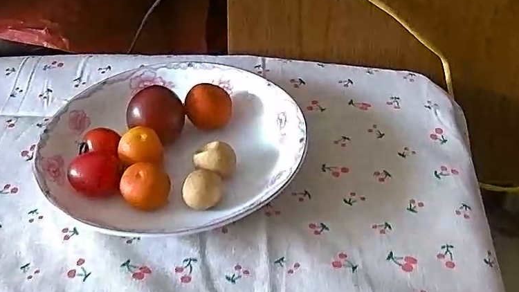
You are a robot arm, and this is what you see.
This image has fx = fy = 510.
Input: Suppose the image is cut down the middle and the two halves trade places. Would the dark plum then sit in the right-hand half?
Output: Yes
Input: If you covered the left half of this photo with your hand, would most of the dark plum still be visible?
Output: No
